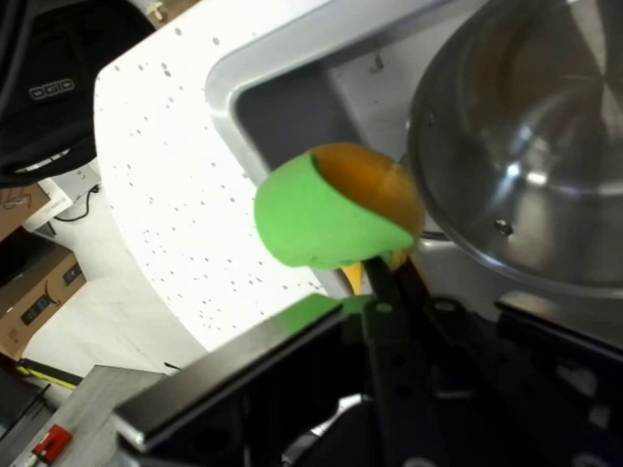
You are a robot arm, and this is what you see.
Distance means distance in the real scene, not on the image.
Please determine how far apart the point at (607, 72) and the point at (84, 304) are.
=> Approximately 240.5 cm
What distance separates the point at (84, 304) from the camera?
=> Approximately 224.5 cm
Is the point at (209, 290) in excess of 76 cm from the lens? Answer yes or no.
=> No
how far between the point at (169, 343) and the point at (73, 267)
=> Approximately 52.5 cm
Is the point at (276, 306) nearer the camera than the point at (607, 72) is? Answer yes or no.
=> No
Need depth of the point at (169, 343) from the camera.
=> Approximately 211.1 cm
